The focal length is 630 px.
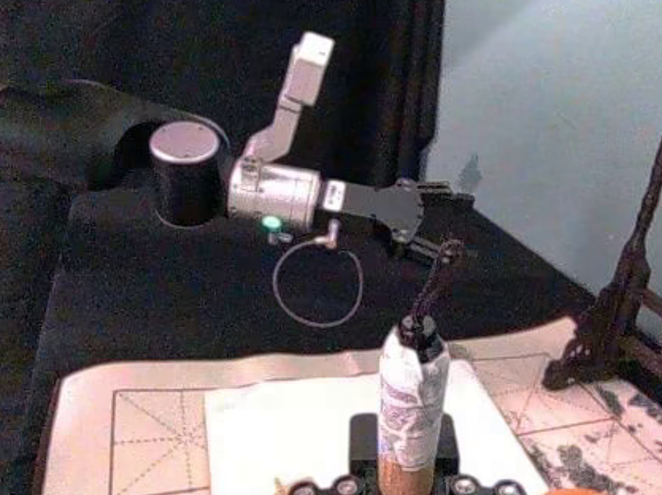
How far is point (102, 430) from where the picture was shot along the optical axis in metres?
0.470

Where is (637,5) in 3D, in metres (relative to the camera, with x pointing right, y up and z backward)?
(0.338, 0.268, -0.659)

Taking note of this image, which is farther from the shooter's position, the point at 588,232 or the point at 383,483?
the point at 588,232

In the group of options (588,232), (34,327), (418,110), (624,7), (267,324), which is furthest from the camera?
(418,110)

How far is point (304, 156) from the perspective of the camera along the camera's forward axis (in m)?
1.152

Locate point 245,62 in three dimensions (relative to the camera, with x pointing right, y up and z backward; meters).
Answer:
(-0.142, 0.311, -1.051)

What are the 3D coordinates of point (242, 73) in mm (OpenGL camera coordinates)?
(-148, 293, -1056)

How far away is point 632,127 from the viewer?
679 mm

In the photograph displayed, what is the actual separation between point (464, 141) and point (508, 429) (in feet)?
2.142

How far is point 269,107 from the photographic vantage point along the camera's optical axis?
1.094 metres

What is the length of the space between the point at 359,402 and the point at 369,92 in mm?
756

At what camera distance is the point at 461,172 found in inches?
42.15

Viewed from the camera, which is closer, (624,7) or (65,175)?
(65,175)

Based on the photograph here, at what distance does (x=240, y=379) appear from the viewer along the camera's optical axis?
53.9cm

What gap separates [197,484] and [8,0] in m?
0.785

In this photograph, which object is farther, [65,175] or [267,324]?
[267,324]

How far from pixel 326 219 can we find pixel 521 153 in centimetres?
44.0

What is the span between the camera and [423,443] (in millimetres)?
130

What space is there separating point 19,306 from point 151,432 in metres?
0.664

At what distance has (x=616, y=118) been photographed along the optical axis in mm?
701

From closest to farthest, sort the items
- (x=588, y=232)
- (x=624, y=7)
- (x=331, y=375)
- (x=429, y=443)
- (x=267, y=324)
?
1. (x=429, y=443)
2. (x=331, y=375)
3. (x=267, y=324)
4. (x=624, y=7)
5. (x=588, y=232)

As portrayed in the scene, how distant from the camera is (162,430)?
0.474 metres

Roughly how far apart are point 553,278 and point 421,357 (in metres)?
0.714
